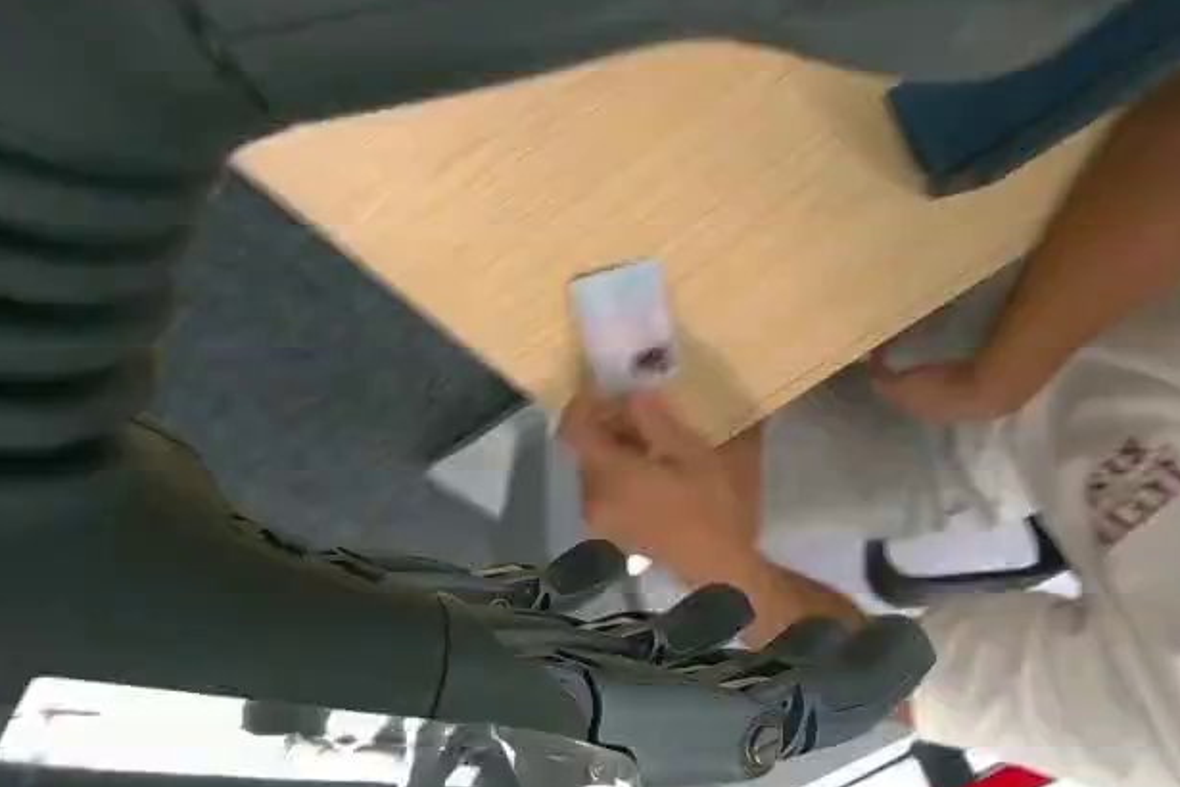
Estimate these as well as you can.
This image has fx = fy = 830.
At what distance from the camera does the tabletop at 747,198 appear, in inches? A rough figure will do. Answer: 19
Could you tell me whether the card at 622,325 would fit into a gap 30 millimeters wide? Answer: No
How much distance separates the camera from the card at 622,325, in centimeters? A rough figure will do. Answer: 52
